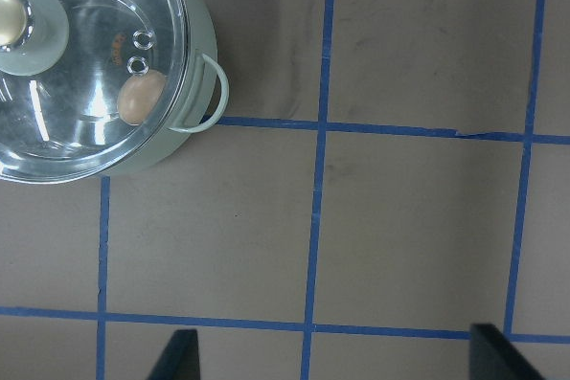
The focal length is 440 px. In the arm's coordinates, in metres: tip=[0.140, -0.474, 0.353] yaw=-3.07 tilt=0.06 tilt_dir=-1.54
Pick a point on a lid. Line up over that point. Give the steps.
Lid: at (89, 35)
Going straight down, the gripper lands at: (308, 212)
Gap right in the image ~ -0.212 m
Gap up in the image ~ 0.185 m
Image right, in the arm's axes = (cos(yaw), sin(yaw)) = (cos(-3.07), sin(-3.07)) = (-0.997, -0.072)
Image up, in the arm's axes = (-sin(yaw), cos(yaw)) = (0.072, -0.997)
Move = gap right * image right + gap up * image up = -0.212 * (-0.997, -0.072) + 0.185 * (0.072, -0.997) = (0.225, -0.169) m
Goal = tip + move = (0.140, -0.474) + (0.225, -0.169) = (0.365, -0.643) m
Length of the move = sqrt(0.225**2 + (-0.169)**2) = 0.281 m
Lined up to begin with (within 0.02 m)? 0.281 >= 0.02, so no
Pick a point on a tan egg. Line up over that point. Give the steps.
Tan egg: at (140, 91)
Going straight down, the gripper lands at: (308, 212)
Gap right in the image ~ -0.160 m
Gap up in the image ~ 0.129 m
Image right, in the arm's axes = (cos(yaw), sin(yaw)) = (cos(-3.07), sin(-3.07)) = (-0.997, -0.072)
Image up, in the arm's axes = (-sin(yaw), cos(yaw)) = (0.072, -0.997)
Move = gap right * image right + gap up * image up = -0.160 * (-0.997, -0.072) + 0.129 * (0.072, -0.997) = (0.169, -0.117) m
Goal = tip + move = (0.140, -0.474) + (0.169, -0.117) = (0.309, -0.591) m
Length of the move = sqrt(0.169**2 + (-0.117)**2) = 0.206 m
Lined up to begin with (within 0.02 m)? 0.206 >= 0.02, so no
